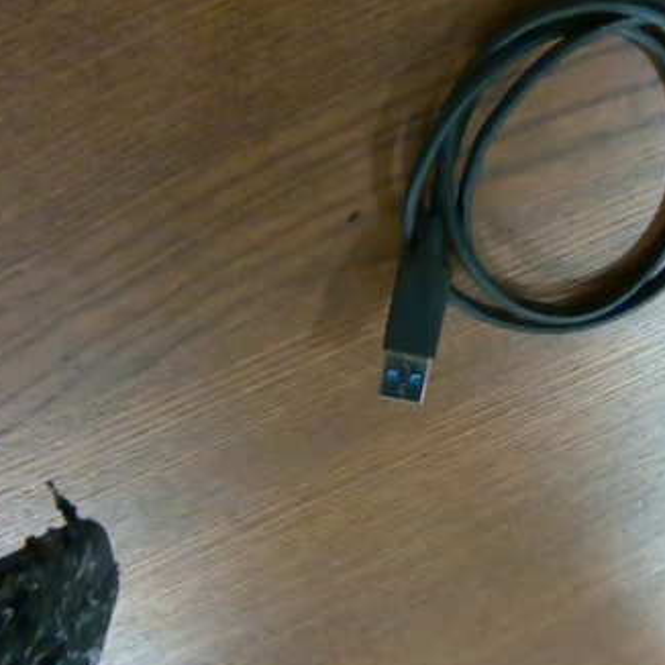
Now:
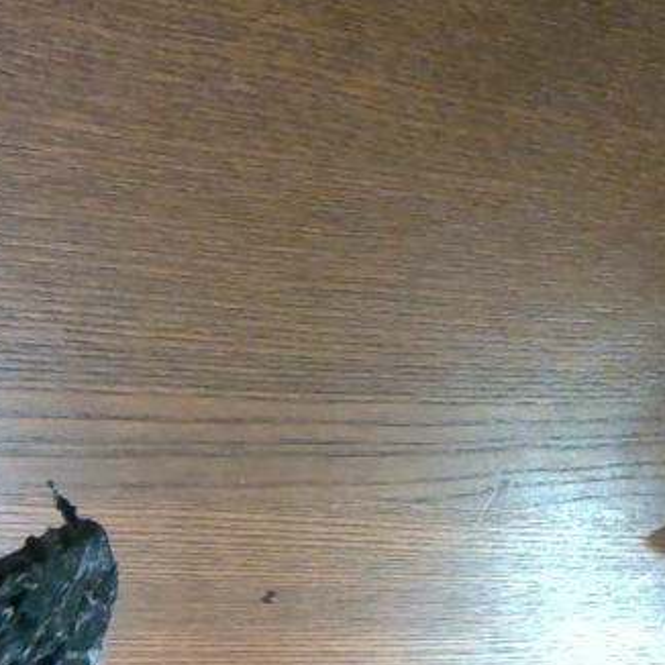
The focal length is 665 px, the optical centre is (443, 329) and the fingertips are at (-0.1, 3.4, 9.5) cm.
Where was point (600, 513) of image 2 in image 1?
[225, 339]
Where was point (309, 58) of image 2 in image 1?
out of view
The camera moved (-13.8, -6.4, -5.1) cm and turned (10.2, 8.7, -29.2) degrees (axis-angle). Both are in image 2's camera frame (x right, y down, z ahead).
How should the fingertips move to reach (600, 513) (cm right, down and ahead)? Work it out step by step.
Match in image 1: (225, 339)
Lens distortion: small
Without the rotation = (225, 339) rotated by (-10.2, -8.7, 29.2) degrees = (104, 316)
Disparity in x = 104 - 600 = -496 px
Pixels from centre = 104 - 443 = -339 px
Depth = (focal length · move right - pixels from centre · move ahead) / disparity = (665 · (-13.8) - (-339) · (-5.1)) / (-496) = (-9177 - 1728.9) / (-496) = -10905.9 / (-496) = 22.0 cm
Right of the camera = (x - centre x) · depth / focal length = (600 - 443) · 22.0 / 665 = 5.2 cm
Down from the camera = (y - centre y) · depth / focal length = (513 - 329) · 22.0 / 665 = 6.1 cm
From the fingertips = (right, down, depth) - fingertips = (5.2, 6.1, 22.0) - (-0.1, 3.4, 9.5) = (5.3, 2.7, 12.5) cm
Between the fingers? no
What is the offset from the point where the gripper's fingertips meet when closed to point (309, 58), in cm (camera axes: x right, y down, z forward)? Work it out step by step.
Match in image 1: out of view, so can't triangulate
Estimated depth ≈ 15.2 cm
Right of the camera = (x - centre x) · depth / focal length = (309 - 443) · 15.2 / 665 = -3.1 cm
Down from the camera = (y - centre y) · depth / focal length = (58 - 329) · 15.2 / 665 = -6.2 cm
From the fingertips = (right, down, depth) - fingertips = (-3.1, -6.2, 15.2) - (-0.1, 3.4, 9.5) = (-3.0, -9.6, 5.7) cm
Between the fingers? no
